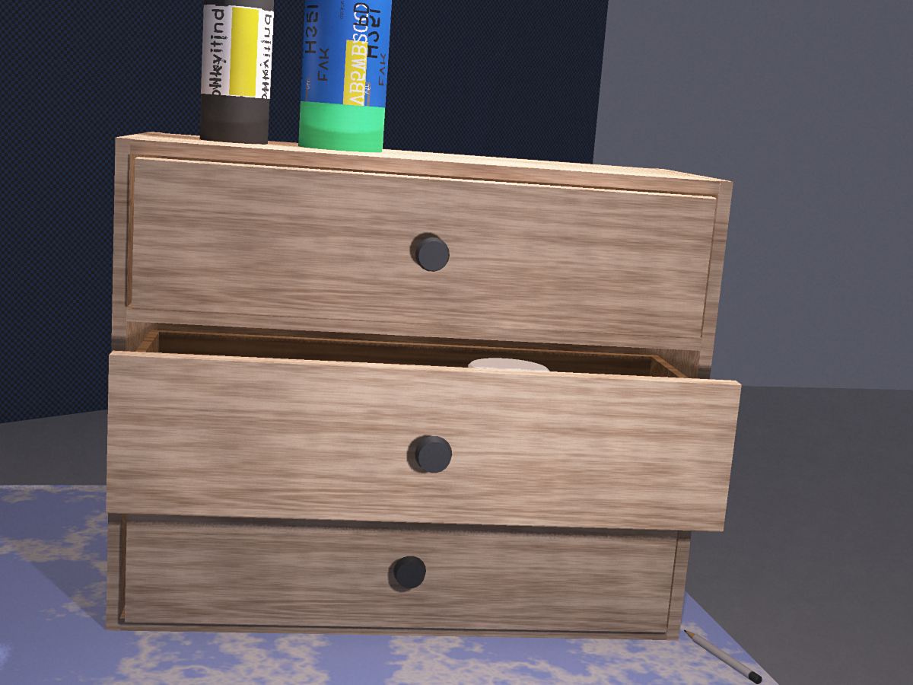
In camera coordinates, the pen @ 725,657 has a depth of 3.4 ft.
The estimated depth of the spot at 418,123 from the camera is 18.5 ft.
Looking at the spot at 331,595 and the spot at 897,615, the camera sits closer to the spot at 331,595.
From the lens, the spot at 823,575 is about 11.5 ft away.
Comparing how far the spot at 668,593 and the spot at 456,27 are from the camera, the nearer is the spot at 668,593.
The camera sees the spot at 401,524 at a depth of 3.3 ft.
